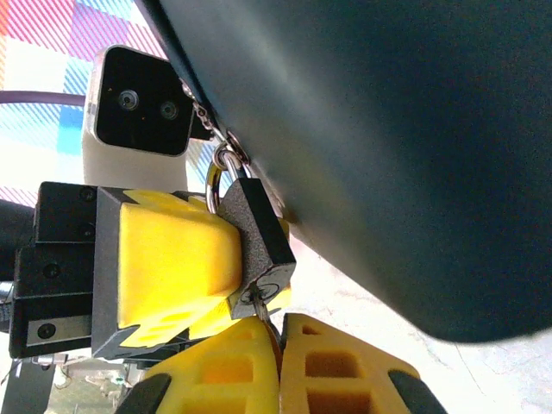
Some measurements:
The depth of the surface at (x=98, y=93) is 13.9 cm.
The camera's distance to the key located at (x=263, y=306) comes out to 9.7 cm.
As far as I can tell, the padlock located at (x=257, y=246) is 8.7 cm from the camera.
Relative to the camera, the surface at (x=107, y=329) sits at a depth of 10.3 cm.
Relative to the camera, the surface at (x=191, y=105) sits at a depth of 16.2 cm.
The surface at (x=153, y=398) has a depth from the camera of 5.6 cm.
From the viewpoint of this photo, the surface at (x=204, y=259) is 9.1 cm away.
